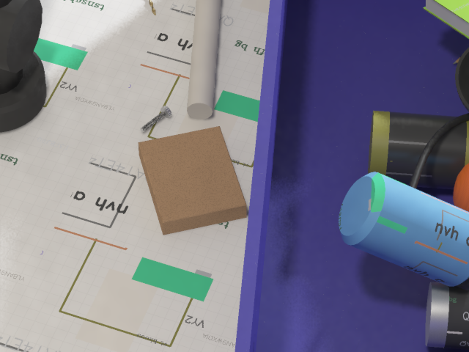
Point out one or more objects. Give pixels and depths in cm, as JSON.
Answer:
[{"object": "bolt", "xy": [163, 113], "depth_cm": 167.1}]

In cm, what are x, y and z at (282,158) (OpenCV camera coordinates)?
(4.6, -1.6, 164.5)

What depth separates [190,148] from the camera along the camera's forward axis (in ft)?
5.342

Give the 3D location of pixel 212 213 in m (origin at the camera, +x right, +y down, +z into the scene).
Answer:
(-0.020, 0.034, 1.584)

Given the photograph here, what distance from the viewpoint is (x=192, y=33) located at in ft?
5.727

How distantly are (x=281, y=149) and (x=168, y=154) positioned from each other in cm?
11.0

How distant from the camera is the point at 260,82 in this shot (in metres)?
1.707

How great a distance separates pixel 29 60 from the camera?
167.5 centimetres

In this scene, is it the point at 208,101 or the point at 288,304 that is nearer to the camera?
the point at 288,304

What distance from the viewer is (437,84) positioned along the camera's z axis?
1703 mm

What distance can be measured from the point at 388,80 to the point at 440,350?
313 millimetres

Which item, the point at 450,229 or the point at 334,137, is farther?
the point at 334,137

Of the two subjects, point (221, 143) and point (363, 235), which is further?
point (221, 143)

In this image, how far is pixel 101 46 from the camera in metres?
1.733

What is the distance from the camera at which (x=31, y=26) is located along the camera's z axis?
160.9cm

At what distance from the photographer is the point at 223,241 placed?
1.588m

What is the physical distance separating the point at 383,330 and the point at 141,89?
358 millimetres

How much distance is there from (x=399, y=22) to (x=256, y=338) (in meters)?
0.421
